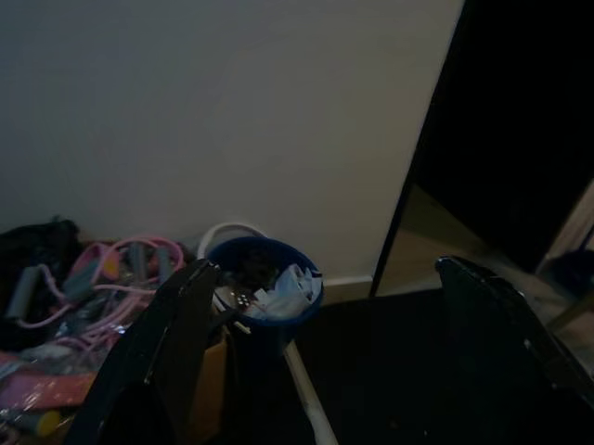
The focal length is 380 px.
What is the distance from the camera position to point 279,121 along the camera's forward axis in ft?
2.633

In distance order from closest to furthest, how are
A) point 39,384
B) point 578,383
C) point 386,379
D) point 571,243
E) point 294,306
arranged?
point 578,383, point 39,384, point 294,306, point 386,379, point 571,243

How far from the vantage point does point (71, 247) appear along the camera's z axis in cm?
71.3

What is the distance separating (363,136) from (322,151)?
0.352 ft

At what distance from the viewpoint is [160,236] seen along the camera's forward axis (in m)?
0.761

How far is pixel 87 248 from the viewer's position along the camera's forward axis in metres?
0.695

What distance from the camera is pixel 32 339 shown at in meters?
0.592

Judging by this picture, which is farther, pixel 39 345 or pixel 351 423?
pixel 351 423

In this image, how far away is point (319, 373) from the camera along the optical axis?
3.041 feet

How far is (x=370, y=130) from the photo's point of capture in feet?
2.932

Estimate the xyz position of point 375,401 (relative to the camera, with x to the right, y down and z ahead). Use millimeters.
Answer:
(174, 422, 877)

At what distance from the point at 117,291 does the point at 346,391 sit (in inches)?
22.32

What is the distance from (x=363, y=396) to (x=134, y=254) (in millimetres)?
608

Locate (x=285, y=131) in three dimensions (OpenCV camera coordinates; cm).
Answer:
(-3.3, -19.6, 81.7)

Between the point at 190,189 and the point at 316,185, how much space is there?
0.296 m

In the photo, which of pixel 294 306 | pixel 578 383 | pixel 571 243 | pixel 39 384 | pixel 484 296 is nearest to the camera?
pixel 578 383

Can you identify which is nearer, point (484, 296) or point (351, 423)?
point (484, 296)

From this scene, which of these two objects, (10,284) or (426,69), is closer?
(10,284)

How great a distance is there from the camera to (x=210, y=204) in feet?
2.774

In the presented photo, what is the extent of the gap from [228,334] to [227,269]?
19.6 cm

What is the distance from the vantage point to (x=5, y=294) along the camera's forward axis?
60.4cm

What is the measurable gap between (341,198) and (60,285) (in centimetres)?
63.4

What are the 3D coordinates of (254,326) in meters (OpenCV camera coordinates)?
(-0.093, 0.213, 0.763)
